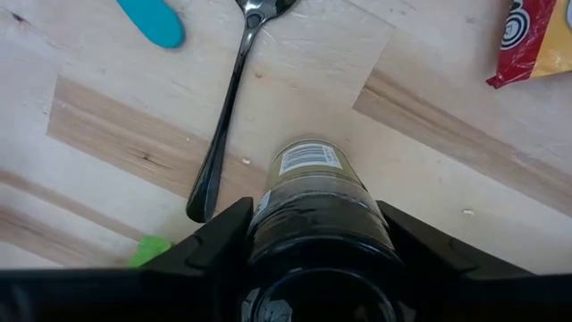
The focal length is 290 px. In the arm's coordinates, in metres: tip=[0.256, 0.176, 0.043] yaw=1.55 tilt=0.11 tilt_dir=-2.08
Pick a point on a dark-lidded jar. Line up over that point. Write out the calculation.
Dark-lidded jar: at (315, 201)
Spot straight below the gripper: (314, 212)
Offset right in the image ≈ 0.000 m
Offset up in the image ≈ 0.019 m
Image right, in the arm's axes = (cos(yaw), sin(yaw)) = (cos(1.55), sin(1.55)) = (0.021, 1.000)
Image up, in the arm's axes = (-sin(yaw), cos(yaw)) = (-1.000, 0.021)
Move = offset right × image right + offset up × image up = 0.000 × (0.021, 1.000) + 0.019 × (-1.000, 0.021) = (-0.019, 0.000) m
New position = tip + move = (0.256, 0.176) + (-0.019, 0.000) = (0.237, 0.176) m
Length of the move = √((-0.019)² + 0.000²) = 0.019 m
Lined up to begin with (within 0.02 m)? 0.019 < 0.02, so yes
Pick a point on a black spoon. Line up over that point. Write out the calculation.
Black spoon: at (227, 106)
Spot straight below the gripper: (314, 212)
Offset right in the image ≈ -0.048 m
Offset up in the image ≈ 0.032 m
Image right, in the arm's axes = (cos(yaw), sin(yaw)) = (cos(1.55), sin(1.55)) = (0.021, 1.000)
Image up, in the arm's axes = (-sin(yaw), cos(yaw)) = (-1.000, 0.021)
Move = offset right × image right + offset up × image up = -0.048 × (0.021, 1.000) + 0.032 × (-1.000, 0.021) = (-0.033, -0.047) m
New position = tip + move = (0.256, 0.176) + (-0.033, -0.047) = (0.223, 0.129) m
Length of the move = √((-0.033)² + (-0.047)²) = 0.057 m
Lined up to begin with (within 0.02 m)? 0.057 ≥ 0.02, so no
